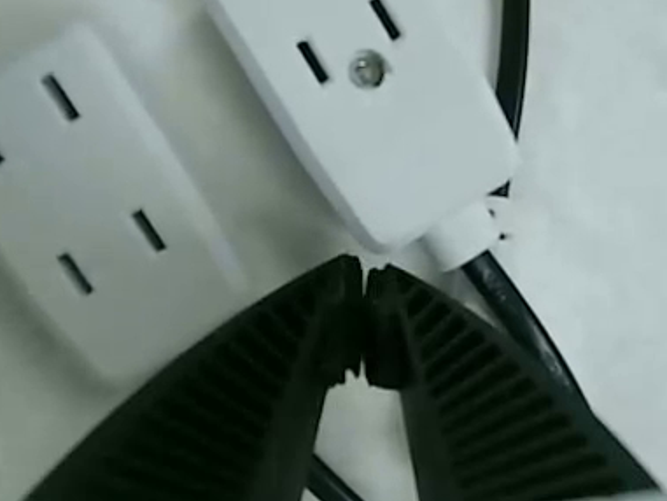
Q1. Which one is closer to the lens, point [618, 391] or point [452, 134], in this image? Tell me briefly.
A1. Point [452, 134].

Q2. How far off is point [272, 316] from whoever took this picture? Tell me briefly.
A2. Point [272, 316] sits about 12 cm away.

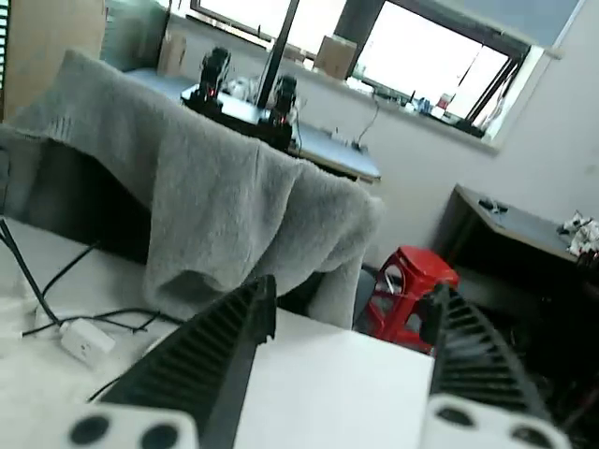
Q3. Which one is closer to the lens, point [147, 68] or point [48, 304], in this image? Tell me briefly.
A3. Point [48, 304].

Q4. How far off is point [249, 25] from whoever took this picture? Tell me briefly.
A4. Point [249, 25] sits about 186 cm away.

